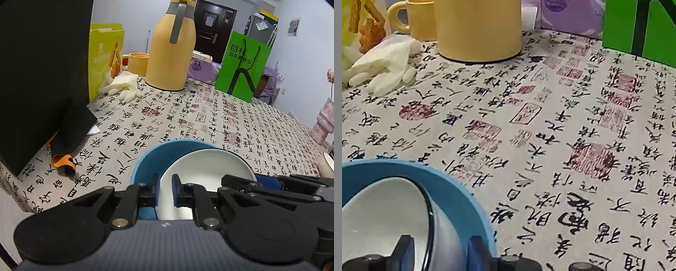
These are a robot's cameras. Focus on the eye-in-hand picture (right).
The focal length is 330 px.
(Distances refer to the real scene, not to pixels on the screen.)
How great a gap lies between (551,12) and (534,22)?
5.5cm

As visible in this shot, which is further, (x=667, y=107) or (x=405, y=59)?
(x=405, y=59)

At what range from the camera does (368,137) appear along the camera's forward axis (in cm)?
34.8

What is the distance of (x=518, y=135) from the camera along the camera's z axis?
1.168ft

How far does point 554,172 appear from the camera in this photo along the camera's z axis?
1.033ft

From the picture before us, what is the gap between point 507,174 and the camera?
309 mm

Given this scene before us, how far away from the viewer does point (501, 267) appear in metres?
0.099

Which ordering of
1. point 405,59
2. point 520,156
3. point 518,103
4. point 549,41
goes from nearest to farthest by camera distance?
1. point 520,156
2. point 518,103
3. point 405,59
4. point 549,41

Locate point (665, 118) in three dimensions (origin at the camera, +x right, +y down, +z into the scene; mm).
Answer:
(208, -26, 406)

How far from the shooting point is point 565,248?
24.5 cm

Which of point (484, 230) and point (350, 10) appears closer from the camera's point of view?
point (484, 230)

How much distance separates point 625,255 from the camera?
241 mm

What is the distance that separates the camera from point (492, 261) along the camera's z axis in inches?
4.03

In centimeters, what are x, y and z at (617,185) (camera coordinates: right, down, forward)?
(10.5, 4.5, 30.3)

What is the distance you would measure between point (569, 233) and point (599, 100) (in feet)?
0.740

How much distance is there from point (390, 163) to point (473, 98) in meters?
0.223

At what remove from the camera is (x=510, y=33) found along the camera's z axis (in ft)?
1.656

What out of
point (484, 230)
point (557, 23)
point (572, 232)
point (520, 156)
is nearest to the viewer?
point (484, 230)

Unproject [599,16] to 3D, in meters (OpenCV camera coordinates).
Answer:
(0.181, -0.228, 0.600)

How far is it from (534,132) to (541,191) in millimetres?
86

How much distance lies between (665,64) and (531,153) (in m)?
0.380

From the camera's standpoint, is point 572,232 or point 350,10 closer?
point 572,232

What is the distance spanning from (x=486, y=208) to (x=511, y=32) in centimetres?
32.2
